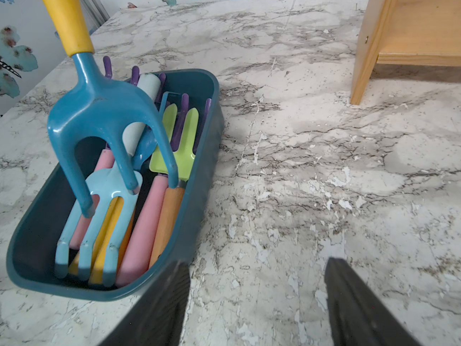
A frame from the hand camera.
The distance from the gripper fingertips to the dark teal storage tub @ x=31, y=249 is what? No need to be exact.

24 cm.

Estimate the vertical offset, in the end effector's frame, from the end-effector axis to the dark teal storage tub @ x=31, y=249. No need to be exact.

Down by 9 cm.

